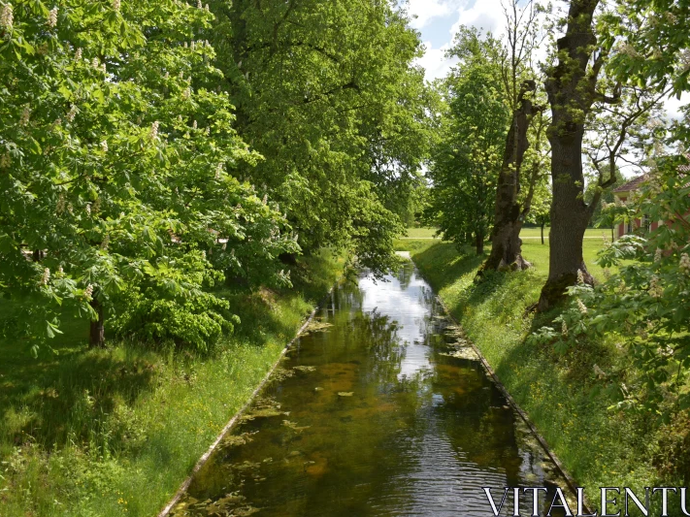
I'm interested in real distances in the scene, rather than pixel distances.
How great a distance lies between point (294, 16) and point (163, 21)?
7410 millimetres

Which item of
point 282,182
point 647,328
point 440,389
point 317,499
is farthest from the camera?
point 282,182

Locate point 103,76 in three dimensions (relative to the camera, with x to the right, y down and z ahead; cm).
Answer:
(-377, -285, 925)

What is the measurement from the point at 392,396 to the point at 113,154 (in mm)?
9617

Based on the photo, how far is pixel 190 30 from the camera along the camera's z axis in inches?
596

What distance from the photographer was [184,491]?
10.3m

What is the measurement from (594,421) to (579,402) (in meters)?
1.02

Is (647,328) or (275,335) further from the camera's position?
(275,335)

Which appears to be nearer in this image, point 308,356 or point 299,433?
point 299,433

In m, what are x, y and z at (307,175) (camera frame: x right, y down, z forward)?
(-1.39, -3.07, 21.67)

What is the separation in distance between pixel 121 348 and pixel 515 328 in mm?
11909

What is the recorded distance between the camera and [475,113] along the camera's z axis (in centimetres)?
3616

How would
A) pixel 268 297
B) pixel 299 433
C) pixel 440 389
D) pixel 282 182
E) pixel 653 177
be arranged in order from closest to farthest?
pixel 653 177
pixel 299 433
pixel 440 389
pixel 282 182
pixel 268 297

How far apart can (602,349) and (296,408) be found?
7.39 m

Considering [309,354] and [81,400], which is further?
[309,354]

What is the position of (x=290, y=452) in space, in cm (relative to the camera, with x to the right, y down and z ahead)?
(-109, 388, 1180)

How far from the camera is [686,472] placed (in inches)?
343

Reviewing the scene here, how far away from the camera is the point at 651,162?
668 cm

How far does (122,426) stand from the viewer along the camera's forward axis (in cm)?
1114

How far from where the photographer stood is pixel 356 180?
2442 cm

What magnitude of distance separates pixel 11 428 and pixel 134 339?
505 cm

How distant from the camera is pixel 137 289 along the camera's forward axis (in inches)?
491

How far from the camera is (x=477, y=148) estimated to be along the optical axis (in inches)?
1276
